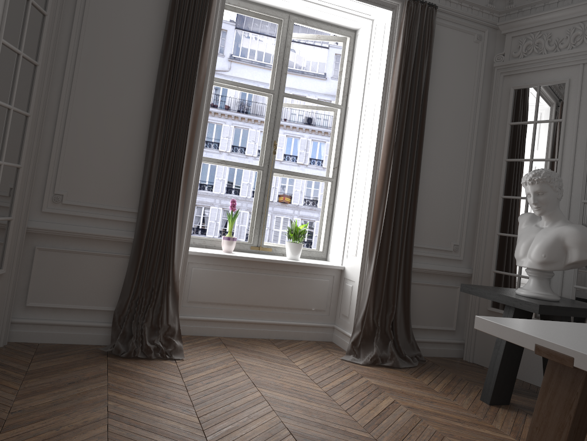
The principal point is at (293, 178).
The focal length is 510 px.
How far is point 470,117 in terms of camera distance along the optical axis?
479 centimetres

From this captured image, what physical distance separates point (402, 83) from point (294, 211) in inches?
150

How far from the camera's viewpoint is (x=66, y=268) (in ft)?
11.7

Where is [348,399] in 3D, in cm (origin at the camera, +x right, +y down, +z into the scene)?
(34, 138, 317)

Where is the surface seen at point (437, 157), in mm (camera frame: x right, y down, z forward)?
(1324, -204, 4655)

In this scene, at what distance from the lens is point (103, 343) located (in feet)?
11.8

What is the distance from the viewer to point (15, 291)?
336 cm

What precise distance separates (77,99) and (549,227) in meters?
3.48

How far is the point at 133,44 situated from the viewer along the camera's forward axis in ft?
12.3

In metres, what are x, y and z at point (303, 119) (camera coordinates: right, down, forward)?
(0.16, -0.94, 7.90)

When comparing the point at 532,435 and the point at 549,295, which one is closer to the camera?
the point at 532,435

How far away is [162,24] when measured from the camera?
12.5 feet

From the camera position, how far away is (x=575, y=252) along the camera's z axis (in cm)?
338

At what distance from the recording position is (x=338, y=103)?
17.1 feet

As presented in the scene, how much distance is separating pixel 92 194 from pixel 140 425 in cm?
175

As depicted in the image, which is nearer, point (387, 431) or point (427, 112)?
point (387, 431)

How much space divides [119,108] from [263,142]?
5.16 ft

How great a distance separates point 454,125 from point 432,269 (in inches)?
52.8

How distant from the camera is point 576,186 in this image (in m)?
4.04

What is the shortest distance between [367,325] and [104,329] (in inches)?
81.1

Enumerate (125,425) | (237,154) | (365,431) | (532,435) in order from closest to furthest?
(532,435) → (125,425) → (365,431) → (237,154)

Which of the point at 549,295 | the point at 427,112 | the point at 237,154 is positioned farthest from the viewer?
the point at 237,154

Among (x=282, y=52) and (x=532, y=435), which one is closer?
(x=532, y=435)
